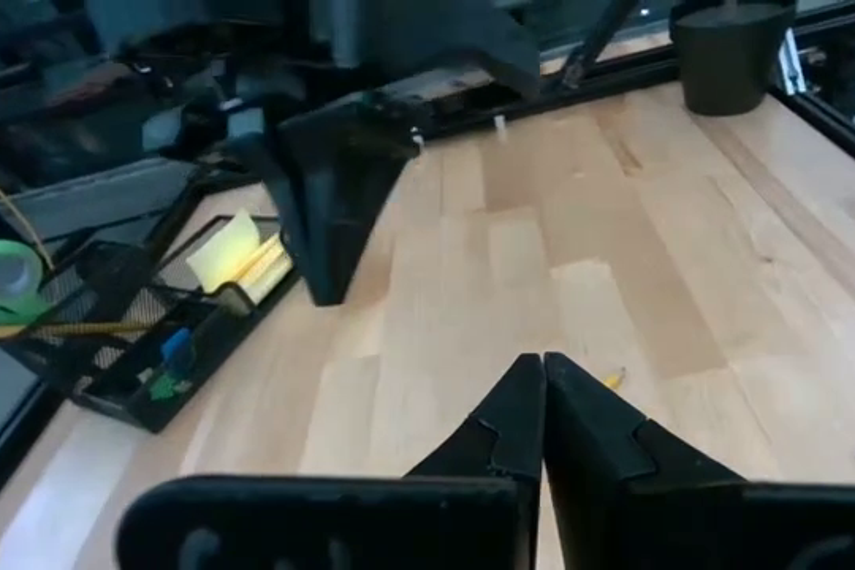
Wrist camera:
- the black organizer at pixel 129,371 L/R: Left.
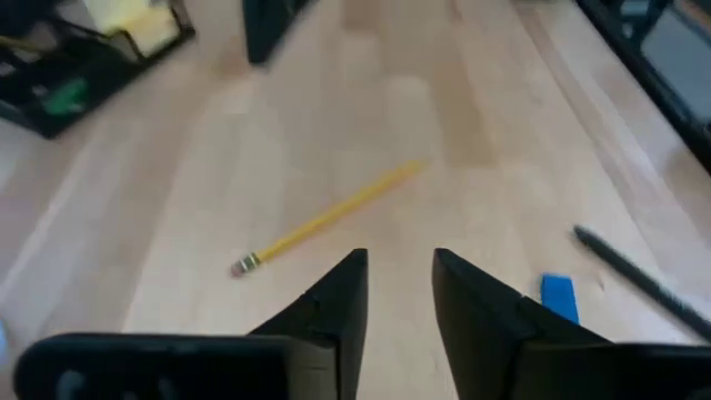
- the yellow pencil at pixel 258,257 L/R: Left.
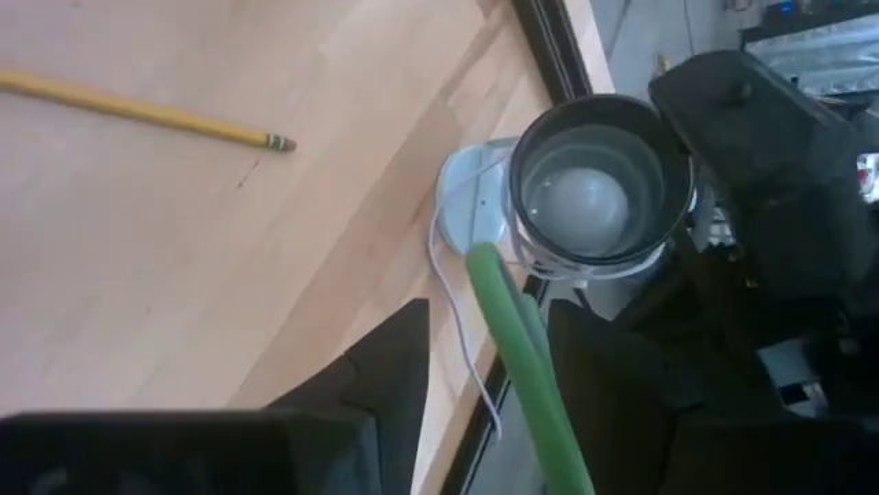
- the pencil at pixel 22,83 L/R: Left.
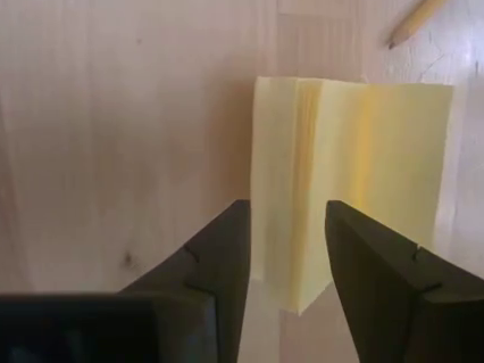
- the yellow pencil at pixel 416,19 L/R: Right.
